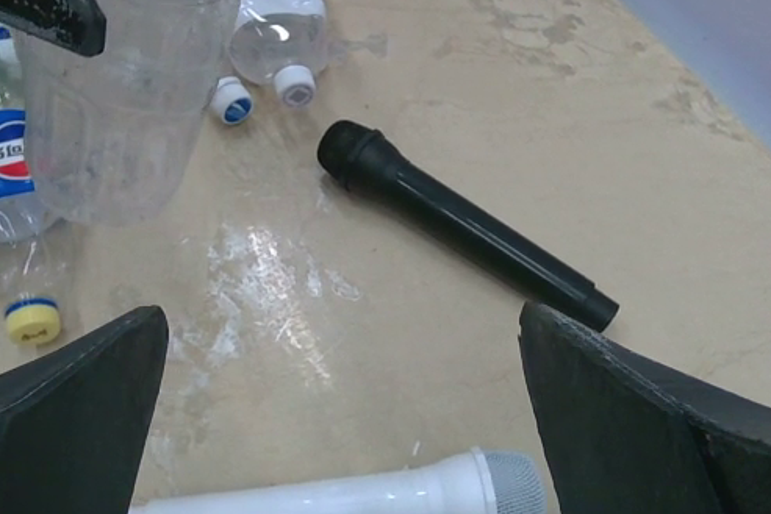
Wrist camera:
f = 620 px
Pushing the white cap at (294, 83) in a straight line until it touches the white microphone at (479, 494): which way does the white cap at (294, 83) travel in the camera's view, left or right? Right
If this picture were rotated 90 degrees clockwise, which of the black microphone at (360, 158) or the white microphone at (479, 494) would be further left? The white microphone
From the camera's point of view, which way should the gripper move to reach the white microphone at (479, 494), left or right? Right
